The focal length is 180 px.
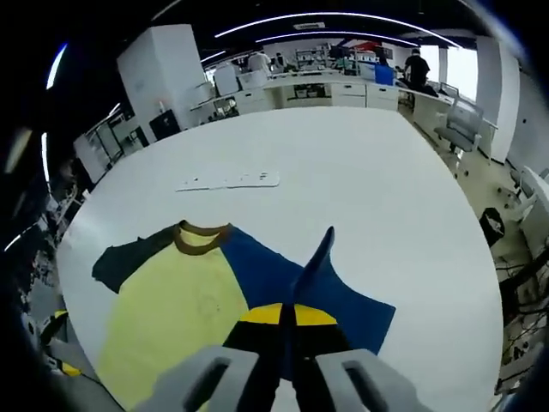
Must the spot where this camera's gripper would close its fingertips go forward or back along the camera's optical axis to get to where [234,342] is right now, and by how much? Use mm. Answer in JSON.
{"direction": "back", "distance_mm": 64}

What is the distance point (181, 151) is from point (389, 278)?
33.18 inches

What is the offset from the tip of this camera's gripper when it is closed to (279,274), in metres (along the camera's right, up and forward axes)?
(-0.018, -0.018, 0.108)

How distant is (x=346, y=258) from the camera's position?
0.780 feet

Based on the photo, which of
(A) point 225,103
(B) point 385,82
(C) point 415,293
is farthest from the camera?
(A) point 225,103

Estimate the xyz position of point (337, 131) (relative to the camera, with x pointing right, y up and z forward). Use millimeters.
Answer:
(170, 279, 510)

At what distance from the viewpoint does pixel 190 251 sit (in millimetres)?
286

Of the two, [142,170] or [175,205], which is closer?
[175,205]

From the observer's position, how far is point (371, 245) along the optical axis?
0.244m

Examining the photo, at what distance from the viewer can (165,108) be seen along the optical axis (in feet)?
6.007

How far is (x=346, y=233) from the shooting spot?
10.40 inches

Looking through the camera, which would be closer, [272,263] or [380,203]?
[272,263]

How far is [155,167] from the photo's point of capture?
2.054ft

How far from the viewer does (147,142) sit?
2311 mm

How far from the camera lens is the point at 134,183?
0.592 meters

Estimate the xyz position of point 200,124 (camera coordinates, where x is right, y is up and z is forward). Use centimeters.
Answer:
(-129.0, 146.2, 229.7)

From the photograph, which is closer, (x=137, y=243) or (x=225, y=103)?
(x=137, y=243)

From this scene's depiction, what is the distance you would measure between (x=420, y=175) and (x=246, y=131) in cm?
60.4

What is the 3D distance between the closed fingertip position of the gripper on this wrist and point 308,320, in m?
0.043

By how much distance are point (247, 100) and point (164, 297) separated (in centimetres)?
227.7

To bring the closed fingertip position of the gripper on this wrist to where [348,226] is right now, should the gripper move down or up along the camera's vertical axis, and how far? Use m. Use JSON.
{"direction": "up", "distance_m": 0.045}

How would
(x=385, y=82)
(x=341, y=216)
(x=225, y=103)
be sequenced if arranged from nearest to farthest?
(x=341, y=216) → (x=385, y=82) → (x=225, y=103)

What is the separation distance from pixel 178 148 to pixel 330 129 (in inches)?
27.03

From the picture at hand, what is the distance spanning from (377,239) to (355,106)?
2.099m

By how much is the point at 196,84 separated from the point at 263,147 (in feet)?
9.477

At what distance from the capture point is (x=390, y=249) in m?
0.231

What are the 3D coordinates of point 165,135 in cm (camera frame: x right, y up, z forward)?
(-169.9, 120.9, 197.0)
